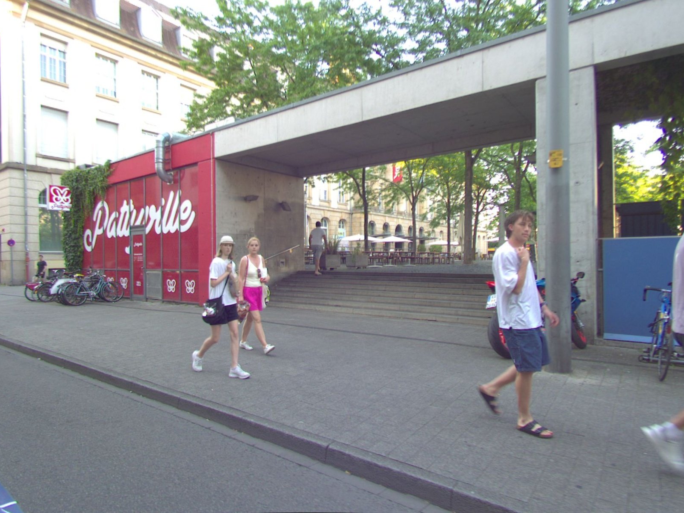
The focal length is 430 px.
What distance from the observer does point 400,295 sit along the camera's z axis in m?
10.9

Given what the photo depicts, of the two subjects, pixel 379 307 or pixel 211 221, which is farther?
pixel 211 221

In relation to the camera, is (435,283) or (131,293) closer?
(435,283)

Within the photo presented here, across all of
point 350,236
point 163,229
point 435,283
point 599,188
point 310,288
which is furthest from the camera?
point 350,236

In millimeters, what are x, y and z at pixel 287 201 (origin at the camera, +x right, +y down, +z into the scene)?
(-1869, -1815, 14484)

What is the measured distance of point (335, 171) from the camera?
1422 centimetres

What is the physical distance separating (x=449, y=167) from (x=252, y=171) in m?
22.0

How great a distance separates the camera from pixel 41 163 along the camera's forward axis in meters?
25.8

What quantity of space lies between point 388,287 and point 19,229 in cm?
2489

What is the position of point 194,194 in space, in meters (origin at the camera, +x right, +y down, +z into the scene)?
(-4.48, -1.82, 12.64)

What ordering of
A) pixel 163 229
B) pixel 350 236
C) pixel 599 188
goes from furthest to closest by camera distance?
1. pixel 350 236
2. pixel 163 229
3. pixel 599 188

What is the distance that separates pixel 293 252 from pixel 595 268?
9735mm

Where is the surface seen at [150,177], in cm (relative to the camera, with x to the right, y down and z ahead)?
(-654, -261, 1408)

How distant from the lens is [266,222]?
44.7ft

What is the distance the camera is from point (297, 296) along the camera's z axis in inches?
483

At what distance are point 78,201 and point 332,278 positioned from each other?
38.2ft

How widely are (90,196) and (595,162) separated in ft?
55.6

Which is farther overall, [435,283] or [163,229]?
[163,229]

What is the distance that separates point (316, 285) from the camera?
12.9 m

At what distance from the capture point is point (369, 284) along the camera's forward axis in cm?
1230

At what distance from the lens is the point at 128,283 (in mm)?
14905

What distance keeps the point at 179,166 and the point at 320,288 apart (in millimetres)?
5734

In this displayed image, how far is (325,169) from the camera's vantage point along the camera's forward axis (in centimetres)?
1423
